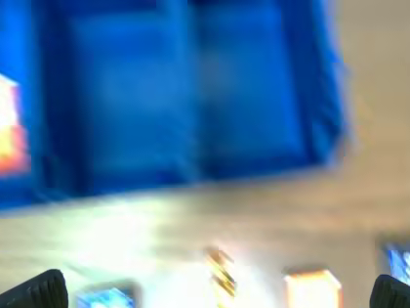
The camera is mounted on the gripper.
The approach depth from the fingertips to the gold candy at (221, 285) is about 12.8 centimetres.
